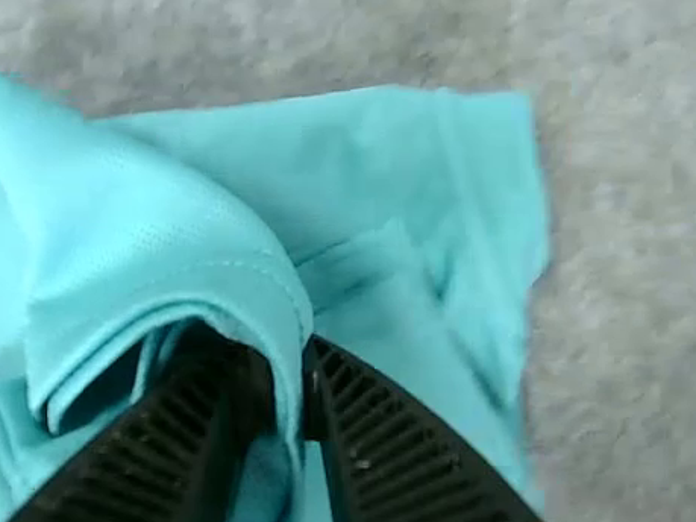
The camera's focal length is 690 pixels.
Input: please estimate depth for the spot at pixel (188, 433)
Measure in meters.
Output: about 0.10 m
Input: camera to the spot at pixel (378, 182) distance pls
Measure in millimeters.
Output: about 186 mm
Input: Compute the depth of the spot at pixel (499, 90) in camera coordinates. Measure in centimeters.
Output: about 22 cm
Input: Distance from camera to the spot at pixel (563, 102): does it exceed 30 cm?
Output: no
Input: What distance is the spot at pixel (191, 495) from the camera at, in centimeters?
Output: about 9 cm
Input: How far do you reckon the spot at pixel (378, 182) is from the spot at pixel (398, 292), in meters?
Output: about 0.03 m
